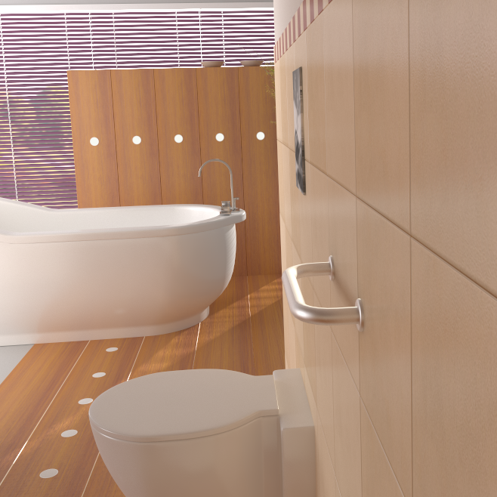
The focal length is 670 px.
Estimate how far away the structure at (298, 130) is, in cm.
153.8
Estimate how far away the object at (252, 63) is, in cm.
469.0
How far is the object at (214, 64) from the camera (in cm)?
465.9
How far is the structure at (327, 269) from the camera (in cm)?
97.2
